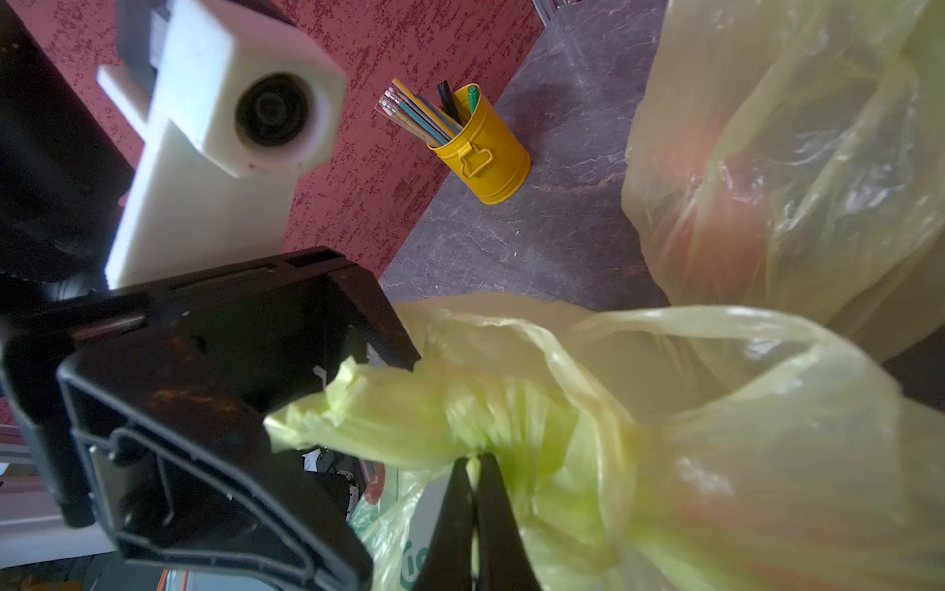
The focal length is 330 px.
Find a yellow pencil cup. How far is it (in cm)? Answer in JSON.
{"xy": [484, 154], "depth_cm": 41.0}
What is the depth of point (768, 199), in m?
0.156
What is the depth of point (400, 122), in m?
0.403
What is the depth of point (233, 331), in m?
0.107
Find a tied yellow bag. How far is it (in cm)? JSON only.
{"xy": [785, 181], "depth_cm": 14.9}
